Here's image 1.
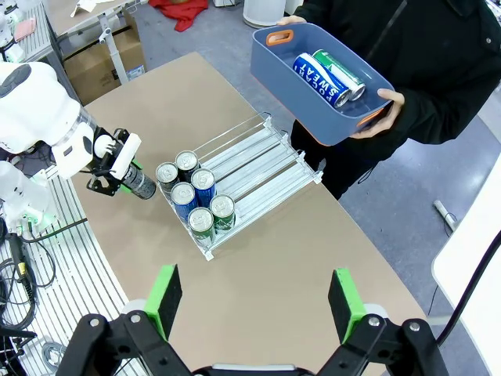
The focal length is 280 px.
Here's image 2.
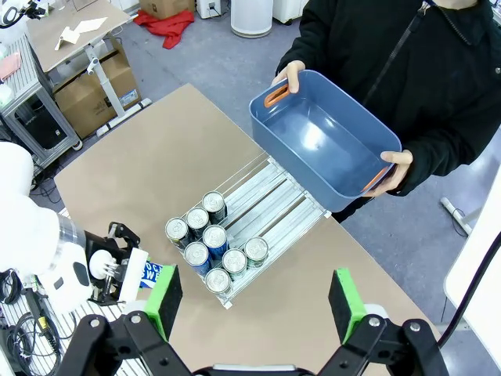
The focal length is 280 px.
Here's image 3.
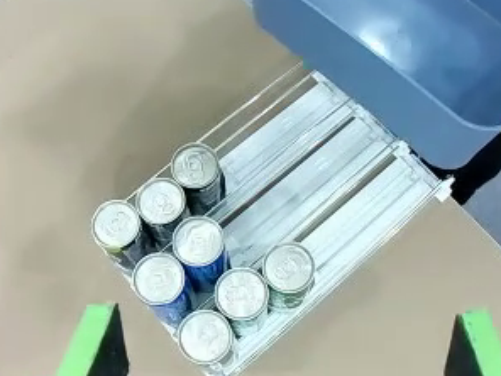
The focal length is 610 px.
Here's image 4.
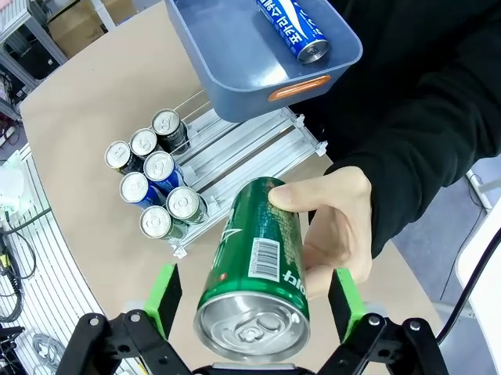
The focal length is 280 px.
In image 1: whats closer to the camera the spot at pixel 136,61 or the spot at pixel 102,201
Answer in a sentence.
The spot at pixel 102,201 sits closer.
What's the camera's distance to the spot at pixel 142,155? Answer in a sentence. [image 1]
I'd say 77.2 centimetres.
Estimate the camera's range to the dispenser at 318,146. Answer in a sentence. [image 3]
Its depth is about 77.9 centimetres.
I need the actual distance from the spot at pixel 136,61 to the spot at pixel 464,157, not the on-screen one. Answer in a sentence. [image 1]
That's roughly 285.2 centimetres.
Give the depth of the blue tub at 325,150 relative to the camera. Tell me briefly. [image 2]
Looks like 61.9 centimetres.
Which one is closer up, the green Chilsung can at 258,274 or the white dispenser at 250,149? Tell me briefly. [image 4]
Looks like the green Chilsung can.
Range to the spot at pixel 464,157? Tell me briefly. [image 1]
About 201.6 centimetres from the camera.
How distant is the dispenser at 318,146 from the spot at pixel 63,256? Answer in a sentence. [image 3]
I get 35.4 centimetres.
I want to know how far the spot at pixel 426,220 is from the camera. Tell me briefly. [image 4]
148.4 centimetres.
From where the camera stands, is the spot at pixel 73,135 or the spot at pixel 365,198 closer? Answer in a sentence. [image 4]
The spot at pixel 365,198 is closer to the camera.
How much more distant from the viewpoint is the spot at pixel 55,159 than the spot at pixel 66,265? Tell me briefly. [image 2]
Around 149.8 centimetres deeper.
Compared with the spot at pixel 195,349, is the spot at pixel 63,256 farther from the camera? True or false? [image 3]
true
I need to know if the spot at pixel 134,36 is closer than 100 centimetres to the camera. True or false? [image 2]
false
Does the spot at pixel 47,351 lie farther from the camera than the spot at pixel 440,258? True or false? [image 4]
false
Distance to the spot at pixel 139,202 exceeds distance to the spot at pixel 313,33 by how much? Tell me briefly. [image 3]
By about 10.2 centimetres.
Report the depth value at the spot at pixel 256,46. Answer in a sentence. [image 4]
The depth is 37.0 centimetres.
